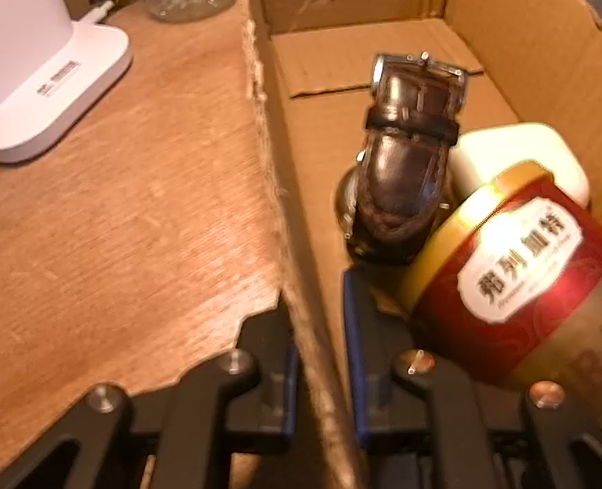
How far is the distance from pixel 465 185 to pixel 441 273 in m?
0.06

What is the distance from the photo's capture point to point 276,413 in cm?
7.5

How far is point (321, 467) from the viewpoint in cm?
11.2

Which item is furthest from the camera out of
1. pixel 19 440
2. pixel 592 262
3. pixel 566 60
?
pixel 566 60

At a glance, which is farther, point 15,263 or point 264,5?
point 264,5

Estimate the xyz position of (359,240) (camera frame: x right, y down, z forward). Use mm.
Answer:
(14, -1, 100)

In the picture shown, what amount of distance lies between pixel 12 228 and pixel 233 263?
99 millimetres

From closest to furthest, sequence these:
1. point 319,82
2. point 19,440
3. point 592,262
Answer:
point 592,262 → point 19,440 → point 319,82

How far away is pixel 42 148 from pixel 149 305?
0.10m

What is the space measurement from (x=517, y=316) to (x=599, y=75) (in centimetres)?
10.6

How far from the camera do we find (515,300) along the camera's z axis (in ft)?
0.26

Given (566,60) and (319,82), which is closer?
(566,60)

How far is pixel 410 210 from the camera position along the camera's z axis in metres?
0.09

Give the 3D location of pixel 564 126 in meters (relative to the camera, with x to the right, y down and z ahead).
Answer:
(0.107, -0.044, 0.144)

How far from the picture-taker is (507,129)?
145mm

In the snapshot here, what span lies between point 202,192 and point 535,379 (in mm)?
130

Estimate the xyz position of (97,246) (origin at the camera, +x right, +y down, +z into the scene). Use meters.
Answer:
(-0.076, 0.003, 0.148)

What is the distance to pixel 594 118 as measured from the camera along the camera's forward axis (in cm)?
12.7

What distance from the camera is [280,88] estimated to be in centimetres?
18.6

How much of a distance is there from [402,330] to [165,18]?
22.5cm

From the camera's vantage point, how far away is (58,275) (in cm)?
14.1

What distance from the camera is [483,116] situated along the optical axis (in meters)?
0.17

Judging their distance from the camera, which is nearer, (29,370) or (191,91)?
(29,370)
